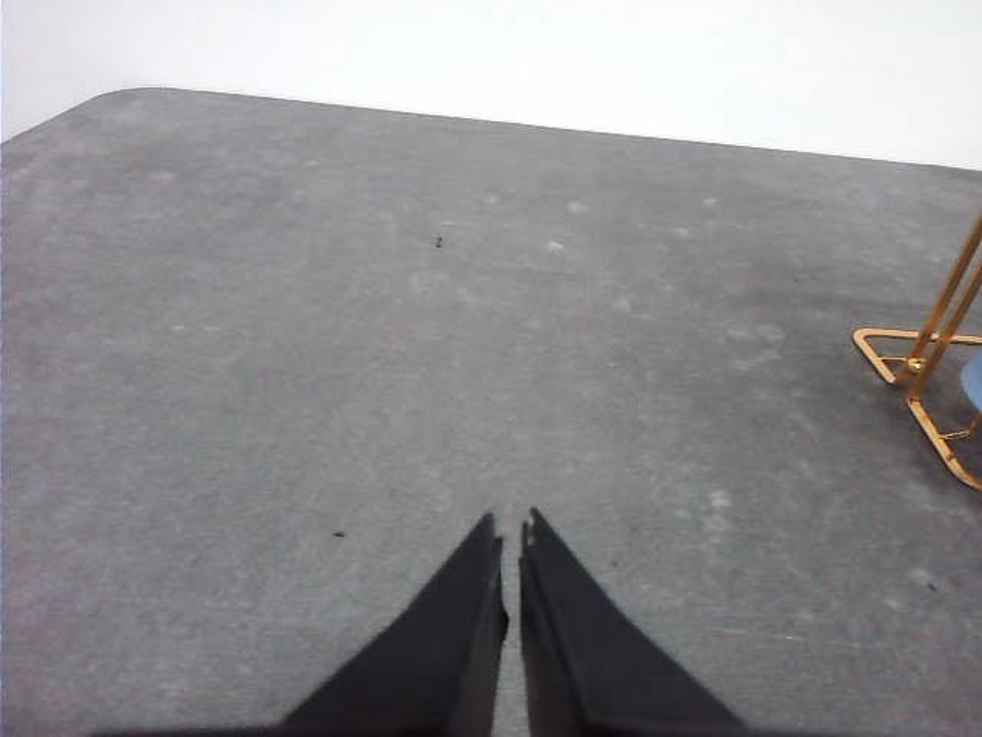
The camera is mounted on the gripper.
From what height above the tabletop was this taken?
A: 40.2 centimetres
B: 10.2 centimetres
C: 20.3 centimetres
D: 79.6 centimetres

C

